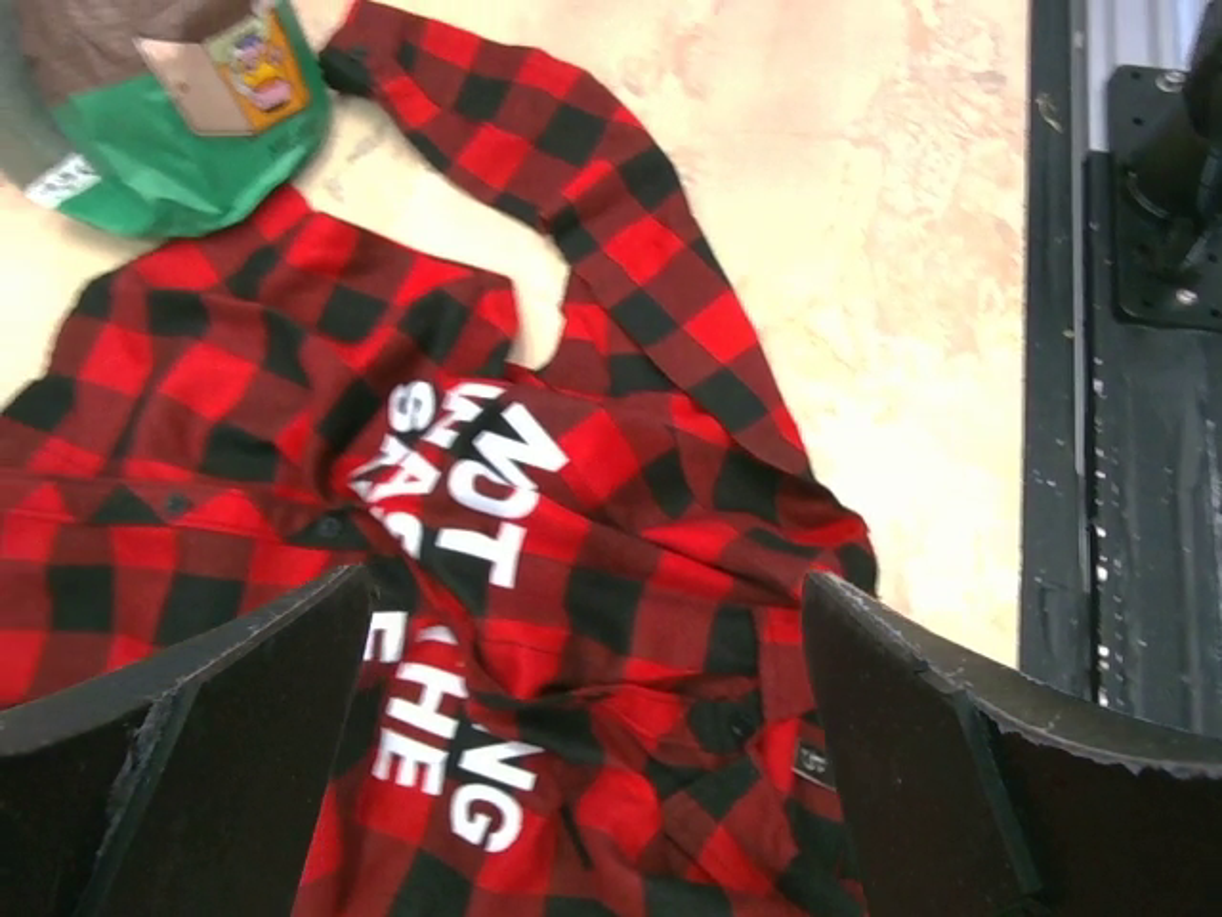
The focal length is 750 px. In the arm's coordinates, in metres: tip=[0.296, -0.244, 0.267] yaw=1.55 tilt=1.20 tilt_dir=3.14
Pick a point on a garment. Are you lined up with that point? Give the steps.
Garment: pixel (650, 476)
Going straight down, the gripper lands at: (624, 675)
Gap right in the image ≈ 0.014 m
Gap up in the image ≈ 0.099 m
Image right, in the arm's axes = (cos(yaw), sin(yaw)) = (cos(1.55), sin(1.55)) = (0.021, 1.000)
Image up, in the arm's axes = (-sin(yaw), cos(yaw)) = (-1.000, 0.021)
Move = gap right × image right + gap up × image up = 0.014 × (0.021, 1.000) + 0.099 × (-1.000, 0.021) = (-0.099, 0.016) m
Target = tip + move = (0.296, -0.244) + (-0.099, 0.016) = (0.197, -0.228) m
Distance to move = √((-0.099)² + 0.016²) = 0.100 m
Lined up (within 0.02 m)? 0.100 ≥ 0.02, so no
